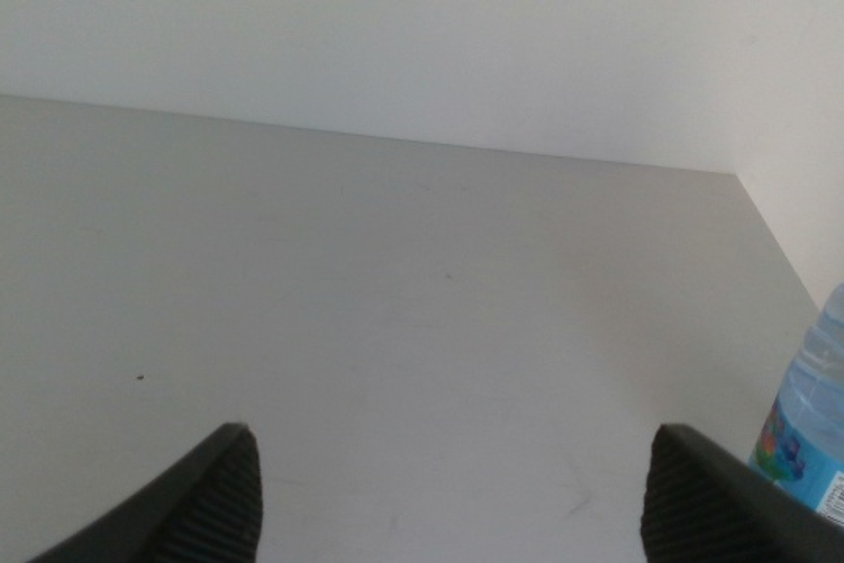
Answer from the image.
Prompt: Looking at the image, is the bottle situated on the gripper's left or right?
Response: right

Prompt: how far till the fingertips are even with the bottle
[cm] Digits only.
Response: 11.1

